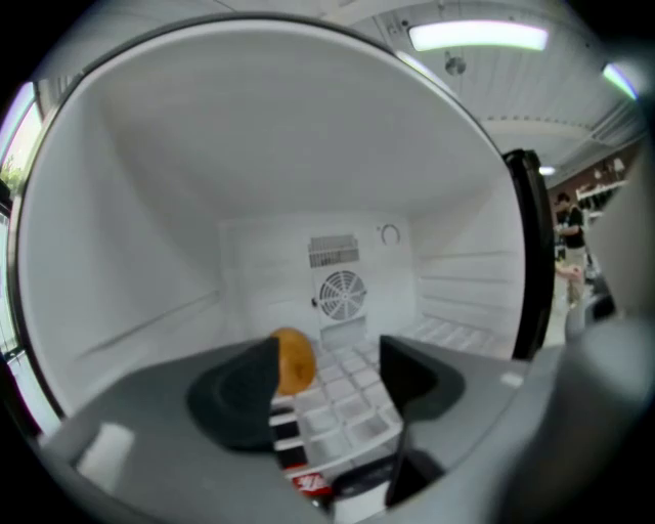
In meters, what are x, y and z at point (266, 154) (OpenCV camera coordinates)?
(-0.043, -0.075, 0.090)

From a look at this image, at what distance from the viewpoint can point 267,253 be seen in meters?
0.208

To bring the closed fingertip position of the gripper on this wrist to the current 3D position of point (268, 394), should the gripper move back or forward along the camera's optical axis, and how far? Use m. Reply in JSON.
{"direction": "back", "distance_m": 0.044}

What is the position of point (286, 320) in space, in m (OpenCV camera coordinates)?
(-0.063, 0.087, 0.216)

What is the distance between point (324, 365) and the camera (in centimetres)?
19.3

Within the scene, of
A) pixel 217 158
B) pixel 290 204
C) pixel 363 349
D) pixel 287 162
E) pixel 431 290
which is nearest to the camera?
pixel 217 158

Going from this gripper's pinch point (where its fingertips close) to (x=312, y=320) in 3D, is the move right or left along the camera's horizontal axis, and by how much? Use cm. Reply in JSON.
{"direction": "left", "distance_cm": 3.3}

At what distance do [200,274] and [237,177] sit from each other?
0.098 meters

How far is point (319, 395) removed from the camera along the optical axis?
0.455 feet

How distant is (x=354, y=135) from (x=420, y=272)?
285 millimetres

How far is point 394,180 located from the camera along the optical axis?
0.157 meters

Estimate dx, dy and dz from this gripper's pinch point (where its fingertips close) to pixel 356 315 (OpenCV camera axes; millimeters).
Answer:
(39, 37, 139)

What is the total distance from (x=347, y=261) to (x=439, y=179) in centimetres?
17.5

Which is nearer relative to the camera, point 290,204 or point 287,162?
point 287,162

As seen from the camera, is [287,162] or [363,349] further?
[363,349]

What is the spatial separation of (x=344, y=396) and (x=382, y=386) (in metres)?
0.043

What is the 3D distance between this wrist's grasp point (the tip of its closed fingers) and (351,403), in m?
0.091

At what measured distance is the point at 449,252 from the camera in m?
0.223

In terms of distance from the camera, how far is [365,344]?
0.230m

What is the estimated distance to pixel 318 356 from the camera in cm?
21.7

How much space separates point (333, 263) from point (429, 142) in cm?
19.4

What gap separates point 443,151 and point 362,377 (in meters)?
0.251

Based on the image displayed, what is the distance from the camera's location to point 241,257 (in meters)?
0.195

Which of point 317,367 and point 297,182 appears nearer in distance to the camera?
point 297,182

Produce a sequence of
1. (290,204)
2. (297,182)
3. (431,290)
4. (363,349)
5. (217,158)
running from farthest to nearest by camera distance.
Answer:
(431,290)
(363,349)
(290,204)
(297,182)
(217,158)

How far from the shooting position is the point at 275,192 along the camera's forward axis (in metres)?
0.150

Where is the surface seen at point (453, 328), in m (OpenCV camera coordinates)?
(0.216, 0.115, 0.213)
